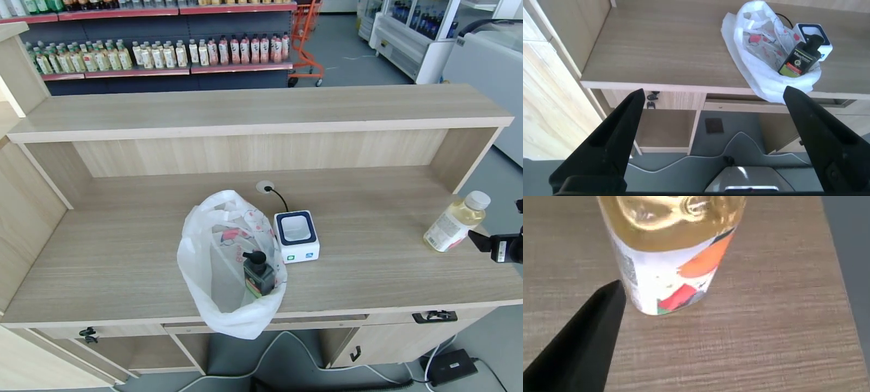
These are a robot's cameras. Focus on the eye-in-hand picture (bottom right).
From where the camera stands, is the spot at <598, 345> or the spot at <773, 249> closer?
spot at <598, 345>
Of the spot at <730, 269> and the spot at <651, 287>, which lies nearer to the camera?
spot at <651, 287>
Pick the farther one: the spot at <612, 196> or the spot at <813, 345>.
spot at <813, 345>
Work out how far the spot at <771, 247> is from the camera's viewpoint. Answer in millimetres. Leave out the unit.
303
